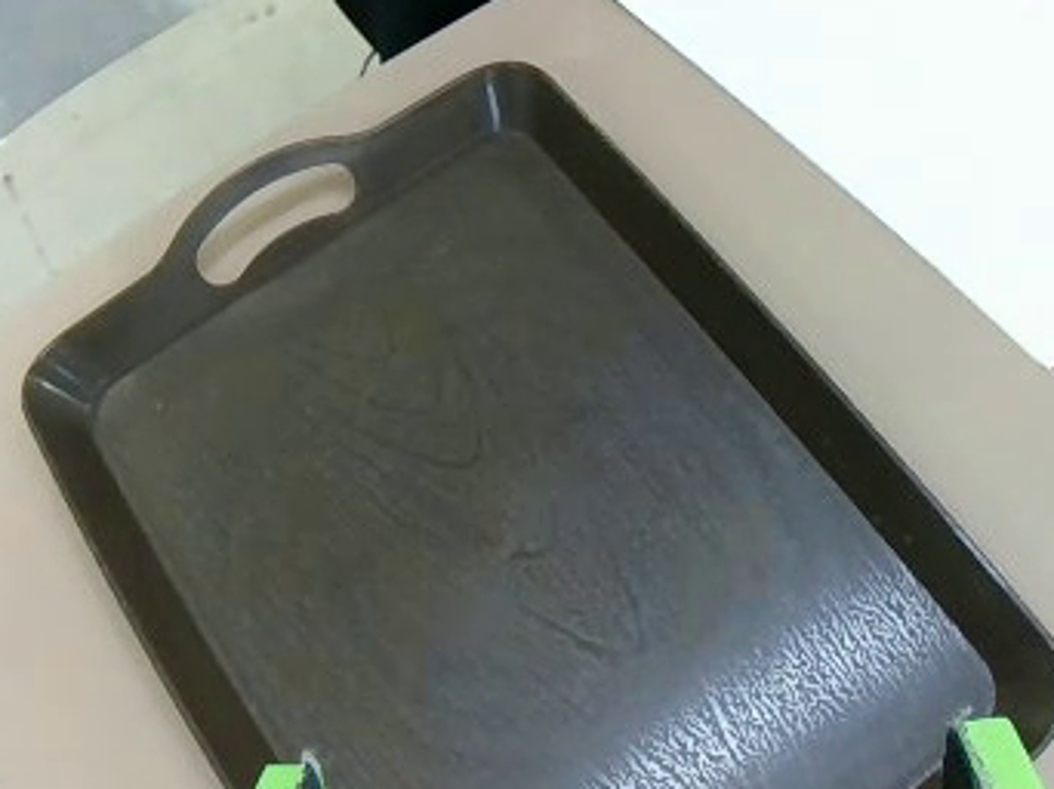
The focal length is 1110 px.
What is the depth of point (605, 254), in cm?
50.0
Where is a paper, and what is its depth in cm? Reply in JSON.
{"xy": [941, 72], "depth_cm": 53.8}
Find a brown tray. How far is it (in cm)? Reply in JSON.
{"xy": [469, 503], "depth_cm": 46.1}
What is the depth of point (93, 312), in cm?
48.5
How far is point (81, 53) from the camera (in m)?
1.760
